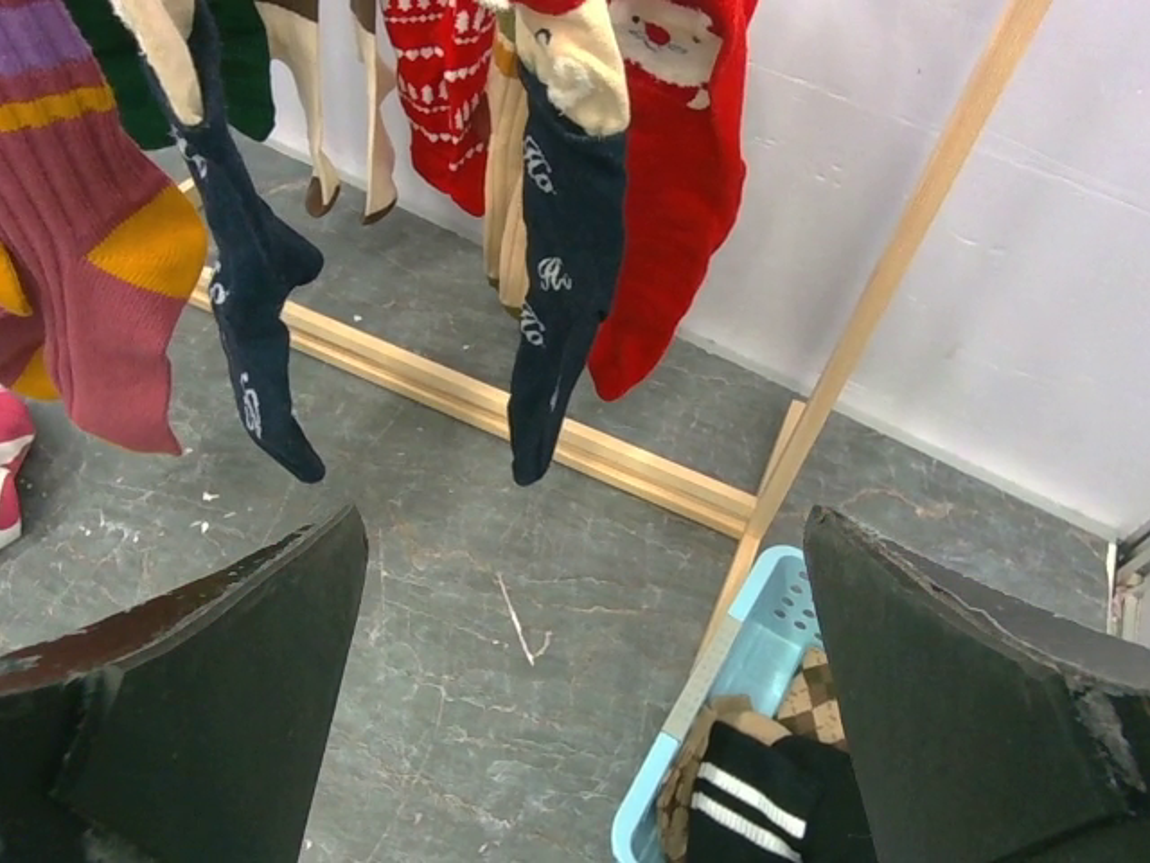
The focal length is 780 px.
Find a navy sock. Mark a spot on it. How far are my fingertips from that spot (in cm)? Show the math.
Where the fingertips would meet: pixel (584, 521), depth ≈ 15.0 cm
Navy sock: pixel (572, 160), depth ≈ 26.3 cm
Ahead = object depth − fingertip depth = 26.3 − 15.0 = 11.3 cm
Right of the fingertips ≈ -0.5 cm
Down from the fingertips ≈ -10.9 cm
Straight-line distance = √(ahead² + right² + down²) = √(11.3² + (-0.5)² + (-10.9)²) = 15.7 cm
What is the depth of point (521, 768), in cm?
45.2
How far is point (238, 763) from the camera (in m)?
0.096
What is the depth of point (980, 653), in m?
0.083
